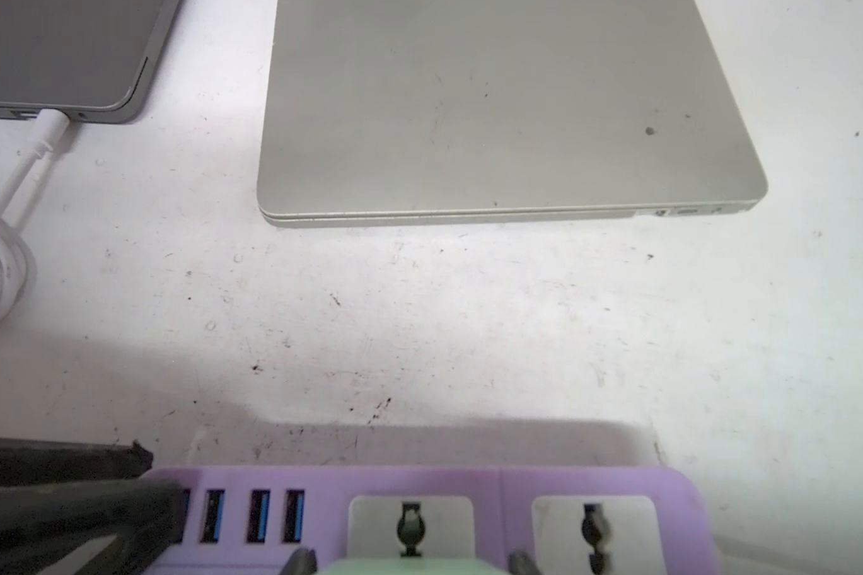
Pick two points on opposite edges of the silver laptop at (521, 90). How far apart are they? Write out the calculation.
Real size ≈ 21.4 cm
Edge pixels: (268, 90), (729, 90)
Size in the image = 729 − 268 = 461 px
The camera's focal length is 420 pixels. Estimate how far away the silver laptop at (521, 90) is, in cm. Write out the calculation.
Depth = focal length × real size / size in the image = 420 × 21.4 / 461 = 19.5 cm
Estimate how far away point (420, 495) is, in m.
0.12
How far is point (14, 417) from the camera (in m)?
0.15
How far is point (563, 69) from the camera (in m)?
0.20
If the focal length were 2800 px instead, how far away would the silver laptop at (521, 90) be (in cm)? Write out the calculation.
Depth = focal length × real size / size in the image = 2800 × 21.4 / 461 = 130.0 cm
